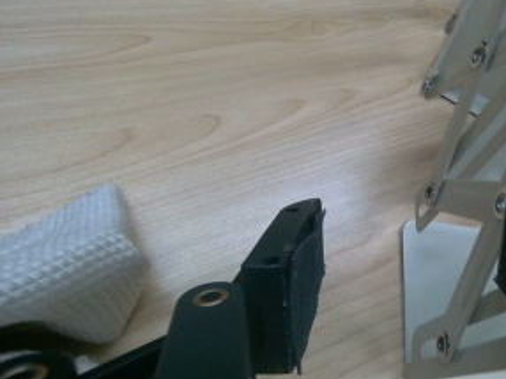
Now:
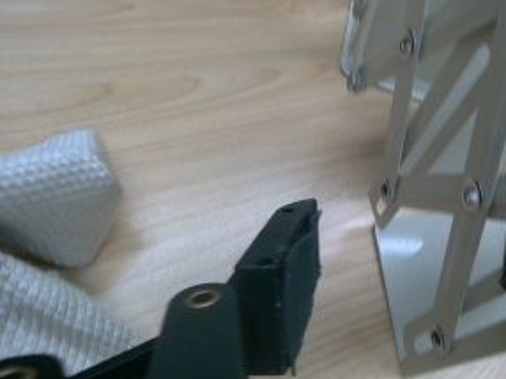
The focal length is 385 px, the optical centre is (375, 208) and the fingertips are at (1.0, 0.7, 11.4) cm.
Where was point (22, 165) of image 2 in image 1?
[47, 262]
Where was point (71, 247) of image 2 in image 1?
[100, 325]
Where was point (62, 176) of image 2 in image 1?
[89, 264]
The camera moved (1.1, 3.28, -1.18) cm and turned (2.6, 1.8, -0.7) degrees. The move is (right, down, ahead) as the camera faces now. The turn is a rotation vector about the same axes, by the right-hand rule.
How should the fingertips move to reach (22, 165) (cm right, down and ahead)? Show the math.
Match in image 1: (47, 262)
Lens distortion: small
With the camera's turn undone = (47, 262) rotated by (-2.6, -1.8, 0.7) degrees = (22, 277)
Parallax in y = 277 - 165 = 112 px
Pixels from centre = 277 - 208 = 69 px
Depth = (focal length * move down - pixels from centre * move ahead) / parallax = (385 * 3.28 - 69 * (-1.18)) / 112 = (1262.8 - (-81.42)) / 112 = 1344.22 / 112 = 12.0 cm
Right of the camera = (x - centre x) * depth / focal length = (22 - 375) * 12.0 / 385 = -11.0 cm
Down from the camera = (y - centre y) * depth / focal length = (165 - 208) * 12.0 / 385 = -1.3 cm
Offset = (right, down, depth) - fingertips = (-11.0, -1.3, 12.0) - (1.0, 0.7, 11.4) = (-12.0, -2.0, 0.6) cm
Between the fingers? no
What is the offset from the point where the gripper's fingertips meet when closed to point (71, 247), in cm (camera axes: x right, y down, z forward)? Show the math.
Match in image 1: (100, 325)
Lens distortion: small
With the camera's turn undone = (100, 325) rotated by (-2.6, -1.8, 0.7) degrees = (75, 344)
Parallax in y = 344 - 247 = 97 px
Pixels from centre = 344 - 208 = 136 px
Depth = (focal length * move down - pixels from centre * move ahead) / parallax = (385 * 3.28 - 136 * (-1.18)) / 97 = (1262.8 - (-160.48)) / 97 = 1423.28 / 97 = 14.7 cm
Right of the camera ~ -11.8 cm
Down from the camera ~ 1.5 cm
Offset = (right, down, depth) - fingertips = (-11.8, 1.5, 14.7) - (1.0, 0.7, 11.4) = (-12.8, 0.8, 3.3) cm
Between the fingers? no
